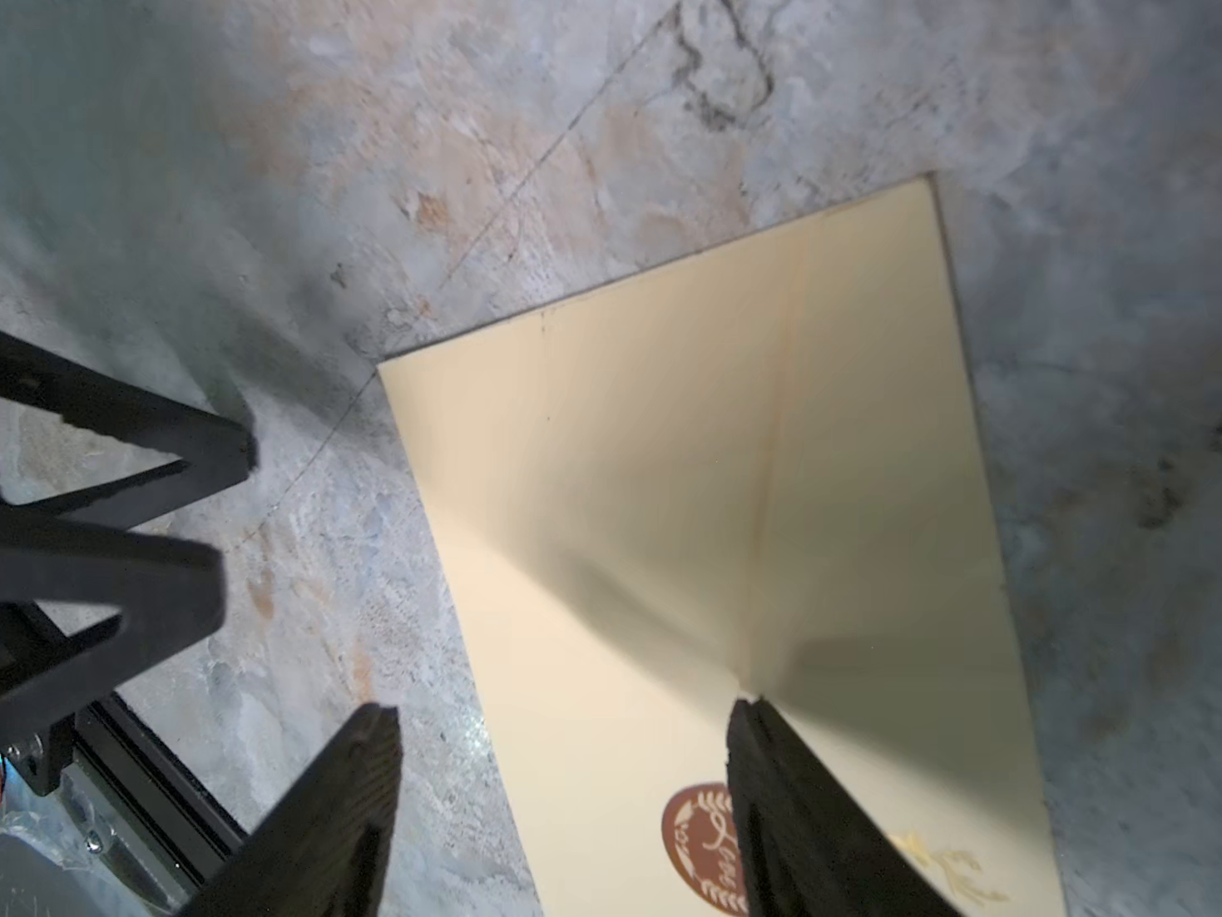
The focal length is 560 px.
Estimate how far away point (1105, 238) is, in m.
0.072
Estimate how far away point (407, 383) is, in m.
0.121
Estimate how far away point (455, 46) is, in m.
0.100
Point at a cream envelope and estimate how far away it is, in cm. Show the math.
Location: (696, 453)
Edges: (466, 644), (996, 546)
Size in the image = sqrt((996 - 466)**2 + (644 - 546)**2) = 539 px
Actual size ~ 10.4 cm
Distance = focal length * actual size / size in the image = 560 * 10.4 / 539 = 10.8 cm
